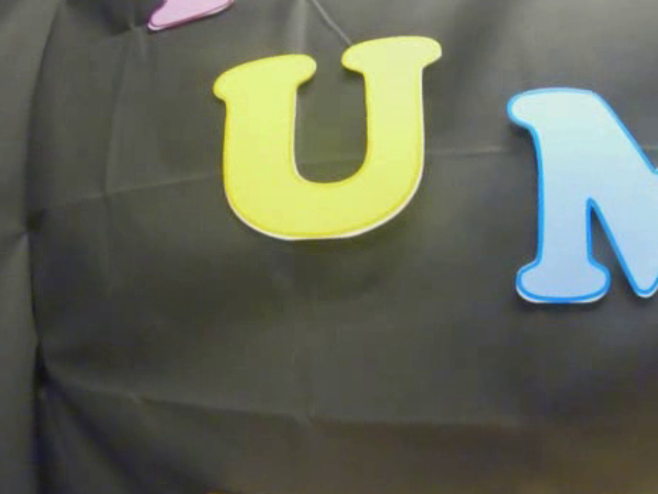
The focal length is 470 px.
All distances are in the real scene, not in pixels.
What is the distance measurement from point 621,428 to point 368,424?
40.2 centimetres

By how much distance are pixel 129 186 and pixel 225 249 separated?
256 millimetres

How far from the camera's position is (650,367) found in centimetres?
52.5

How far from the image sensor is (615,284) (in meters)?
0.547

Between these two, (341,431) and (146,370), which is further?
(146,370)

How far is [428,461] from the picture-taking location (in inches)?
24.51

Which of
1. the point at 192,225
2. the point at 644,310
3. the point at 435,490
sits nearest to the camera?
the point at 644,310

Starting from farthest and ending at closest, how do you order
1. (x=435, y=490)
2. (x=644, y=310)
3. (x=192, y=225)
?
(x=192, y=225), (x=435, y=490), (x=644, y=310)

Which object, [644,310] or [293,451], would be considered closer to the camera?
[644,310]

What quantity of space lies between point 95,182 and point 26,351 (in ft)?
1.455

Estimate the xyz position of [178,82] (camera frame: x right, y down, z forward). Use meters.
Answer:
(-0.294, -0.367, 0.800)

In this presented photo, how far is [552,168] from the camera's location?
57.6 cm

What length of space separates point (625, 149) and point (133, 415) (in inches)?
38.92

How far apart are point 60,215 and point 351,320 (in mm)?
651

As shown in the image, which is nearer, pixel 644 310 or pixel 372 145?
pixel 644 310

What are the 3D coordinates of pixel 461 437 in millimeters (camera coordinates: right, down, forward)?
(196, 322, 609)

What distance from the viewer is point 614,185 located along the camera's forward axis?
54.4 cm

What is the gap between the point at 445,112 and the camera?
25.47 inches

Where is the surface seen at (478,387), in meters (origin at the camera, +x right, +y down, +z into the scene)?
(0.216, 0.228, 0.606)

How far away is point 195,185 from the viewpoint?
0.772 m

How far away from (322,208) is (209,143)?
25.9 centimetres

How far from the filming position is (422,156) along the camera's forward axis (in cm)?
65.1

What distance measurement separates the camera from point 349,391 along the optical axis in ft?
2.174
